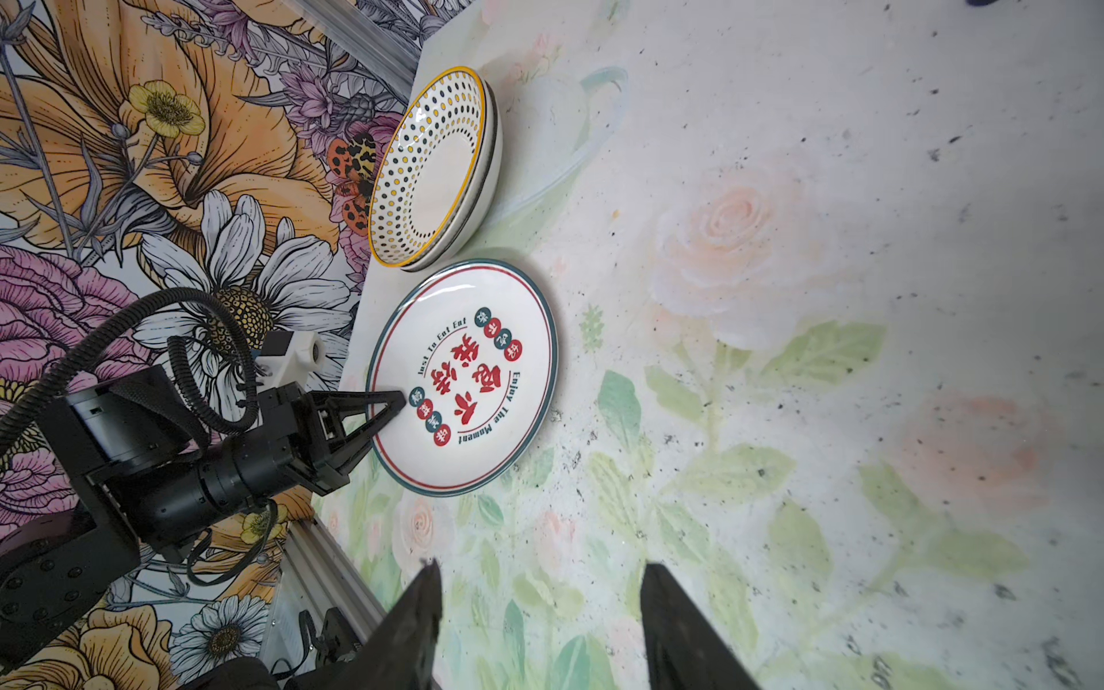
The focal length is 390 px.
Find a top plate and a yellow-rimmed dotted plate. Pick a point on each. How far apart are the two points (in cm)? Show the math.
Top plate: pixel (466, 348), depth ~ 37.2 cm
Yellow-rimmed dotted plate: pixel (427, 164), depth ~ 45.7 cm
Offset in the image plane ~ 21.7 cm
Depth offset = 45.7 - 37.2 = 8.5 cm
Straight-line distance = sqrt(offset in the image plane**2 + depth offset**2) = sqrt(21.7**2 + 8.5**2) = 23.3 cm
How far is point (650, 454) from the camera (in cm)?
24.4
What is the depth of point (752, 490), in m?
0.203
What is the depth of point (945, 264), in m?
0.169
